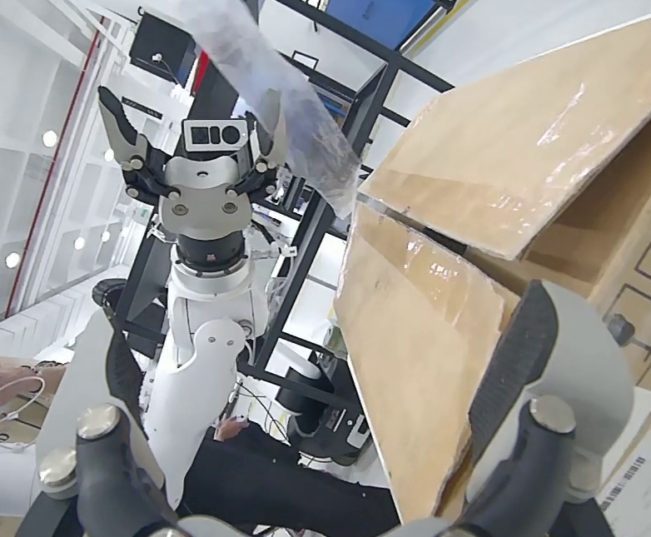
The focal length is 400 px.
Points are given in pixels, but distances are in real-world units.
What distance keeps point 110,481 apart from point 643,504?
0.734 ft

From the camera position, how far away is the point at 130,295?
2.835ft

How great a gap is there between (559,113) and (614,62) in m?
0.028

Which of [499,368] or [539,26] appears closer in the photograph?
[499,368]

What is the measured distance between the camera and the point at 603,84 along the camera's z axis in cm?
16.0

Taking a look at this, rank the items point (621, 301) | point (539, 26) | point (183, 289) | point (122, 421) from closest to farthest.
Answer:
point (122, 421)
point (621, 301)
point (183, 289)
point (539, 26)

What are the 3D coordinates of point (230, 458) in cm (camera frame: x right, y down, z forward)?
(-20.6, 41.3, 86.2)

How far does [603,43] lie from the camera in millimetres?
175

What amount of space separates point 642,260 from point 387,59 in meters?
0.830

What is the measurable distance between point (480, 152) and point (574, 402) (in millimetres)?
184

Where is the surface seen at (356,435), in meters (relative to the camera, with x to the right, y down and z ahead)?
(0.103, 0.595, 1.404)

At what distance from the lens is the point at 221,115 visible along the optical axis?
3.381ft

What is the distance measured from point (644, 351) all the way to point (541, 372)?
0.376 ft

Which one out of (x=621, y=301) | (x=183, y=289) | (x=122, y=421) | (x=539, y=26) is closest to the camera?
(x=122, y=421)

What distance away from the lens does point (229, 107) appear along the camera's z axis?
106.8 cm

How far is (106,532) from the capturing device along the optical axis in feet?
0.212

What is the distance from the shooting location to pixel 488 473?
0.071m

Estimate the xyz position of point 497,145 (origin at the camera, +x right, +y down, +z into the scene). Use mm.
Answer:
(92, -65, 214)

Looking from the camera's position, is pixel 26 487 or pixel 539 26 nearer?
pixel 26 487

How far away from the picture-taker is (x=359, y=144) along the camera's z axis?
86.3cm

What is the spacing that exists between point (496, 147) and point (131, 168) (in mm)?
253

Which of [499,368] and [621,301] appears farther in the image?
[621,301]

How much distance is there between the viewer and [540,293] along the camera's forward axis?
0.288 feet
